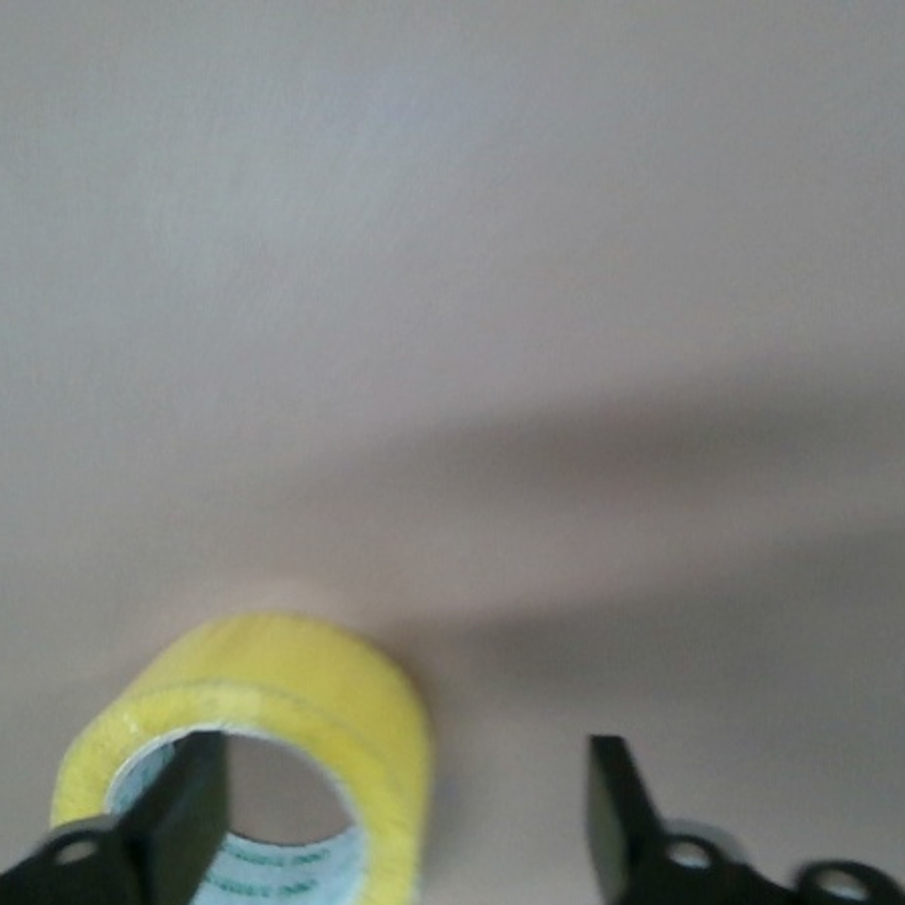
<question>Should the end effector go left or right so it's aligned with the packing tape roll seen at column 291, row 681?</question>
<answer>left</answer>
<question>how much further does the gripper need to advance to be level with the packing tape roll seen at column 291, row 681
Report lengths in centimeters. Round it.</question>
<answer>4</answer>
